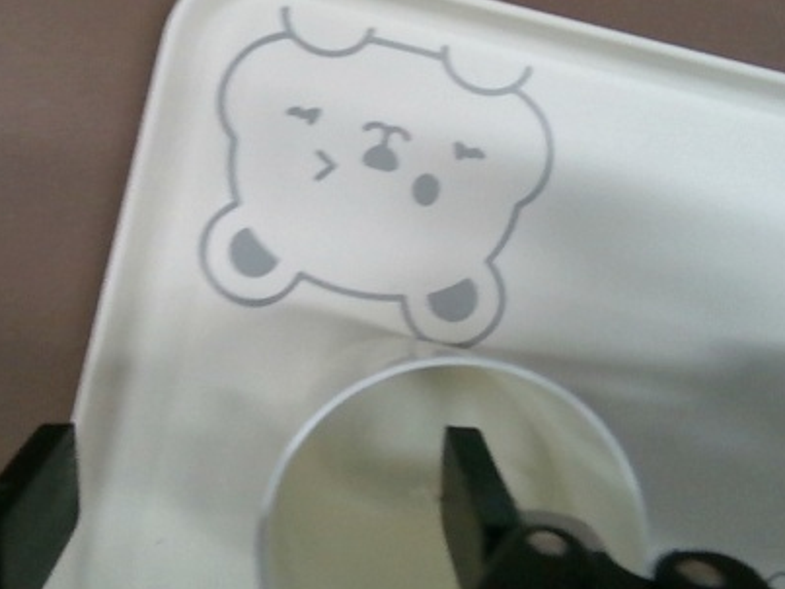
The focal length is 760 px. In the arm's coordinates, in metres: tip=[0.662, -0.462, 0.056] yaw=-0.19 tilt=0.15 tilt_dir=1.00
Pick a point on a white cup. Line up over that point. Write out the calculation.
White cup: at (359, 576)
Spot straight below the gripper: (261, 413)
Gap right in the image: about 0.026 m
Gap up in the image: about -0.038 m
Image right, in the arm's axes = (cos(yaw), sin(yaw)) = (cos(-0.19), sin(-0.19)) = (0.982, -0.189)
Image up, in the arm's axes = (-sin(yaw), cos(yaw)) = (0.189, 0.982)
Move = gap right * image right + gap up * image up = 0.026 * (0.982, -0.189) + (-0.038) * (0.189, 0.982) = (0.018, -0.042) m
Goal = tip + move = (0.662, -0.462) + (0.018, -0.042) = (0.680, -0.504) m
Distance to move = sqrt(0.018^2 + (-0.042)^2) = 0.046 m
Lined up to begin with (within 0.02 m)? 0.046 >= 0.02, so no
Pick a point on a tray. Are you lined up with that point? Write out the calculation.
Tray: at (665, 229)
Spot straight below the gripper: (261, 413)
Gap right in the image: about 0.124 m
Gap up in the image: about 0.052 m
Image right, in the arm's axes = (cos(yaw), sin(yaw)) = (cos(-0.19), sin(-0.19)) = (0.982, -0.189)
Image up, in the arm's axes = (-sin(yaw), cos(yaw)) = (0.189, 0.982)
Move = gap right * image right + gap up * image up = 0.124 * (0.982, -0.189) + 0.052 * (0.189, 0.982) = (0.132, 0.028) m
Goal = tip + move = (0.662, -0.462) + (0.132, 0.028) = (0.794, -0.434) m
Distance to move = sqrt(0.132^2 + 0.028^2) = 0.135 m
Lined up (within 0.02 m)? 0.135 >= 0.02, so no
